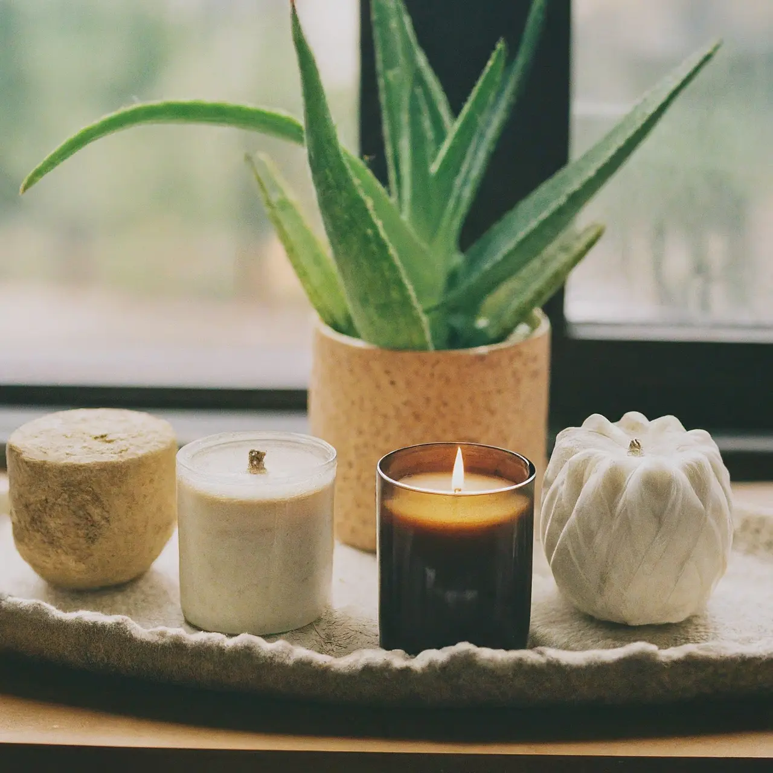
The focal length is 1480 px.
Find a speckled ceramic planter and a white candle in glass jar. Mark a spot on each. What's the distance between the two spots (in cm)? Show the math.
Speckled ceramic planter: pixel (422, 409), depth ≈ 79.7 cm
White candle in glass jar: pixel (256, 531), depth ≈ 71.2 cm
Gap across the image ≈ 10.0 cm
Depth gap = 79.7 − 71.2 = 8.5 cm
Straight-line distance = √(gap across the image² + depth gap²) = √(10.0² + 8.5²) = 13.1 cm
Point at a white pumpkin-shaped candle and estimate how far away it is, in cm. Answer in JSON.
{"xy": [636, 519], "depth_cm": 69.9}
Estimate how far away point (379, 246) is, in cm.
76.1
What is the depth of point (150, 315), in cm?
106.2
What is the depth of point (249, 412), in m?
1.057
